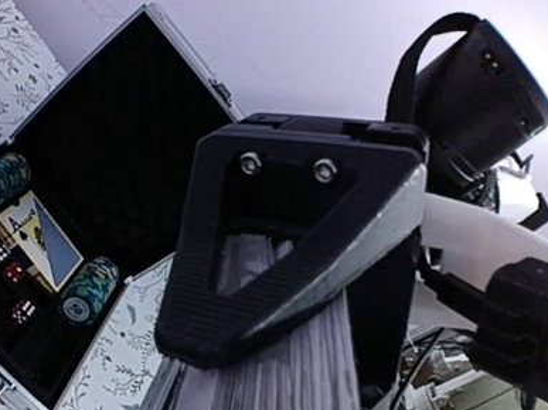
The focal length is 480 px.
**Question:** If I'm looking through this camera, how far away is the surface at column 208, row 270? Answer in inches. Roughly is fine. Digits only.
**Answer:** 4

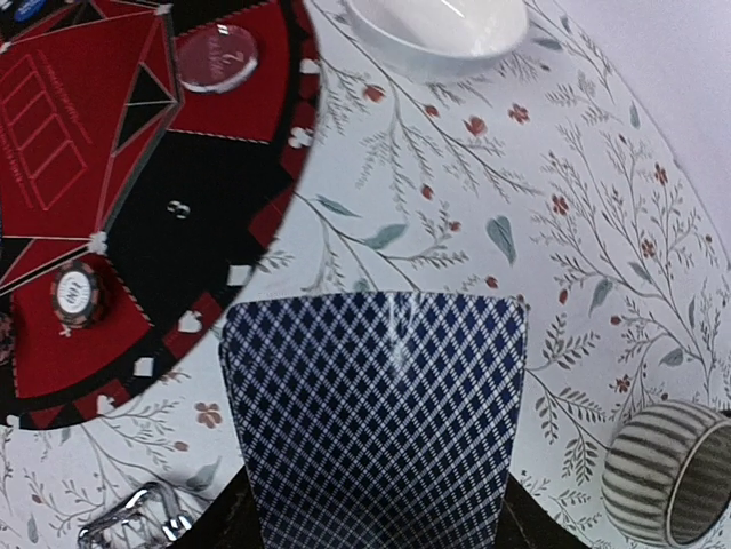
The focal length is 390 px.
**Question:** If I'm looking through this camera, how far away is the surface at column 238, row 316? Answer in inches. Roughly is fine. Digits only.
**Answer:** 2

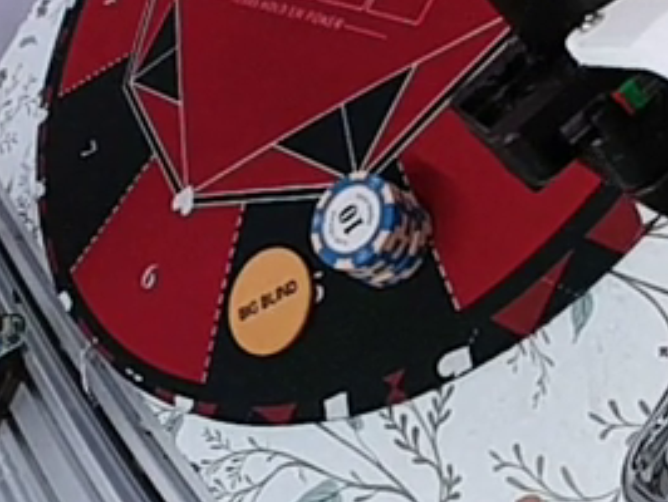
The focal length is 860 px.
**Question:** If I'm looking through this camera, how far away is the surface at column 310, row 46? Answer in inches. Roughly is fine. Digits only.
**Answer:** 16

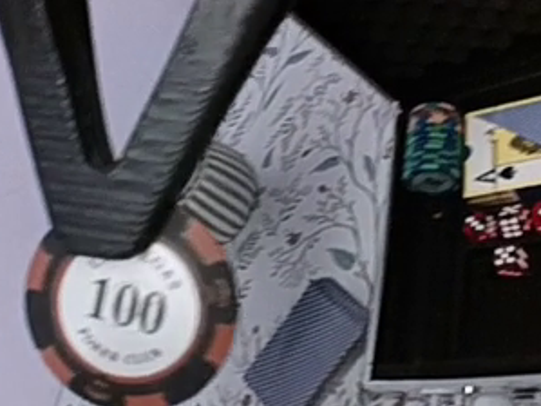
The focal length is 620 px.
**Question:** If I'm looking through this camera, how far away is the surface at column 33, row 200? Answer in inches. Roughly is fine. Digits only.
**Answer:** 26

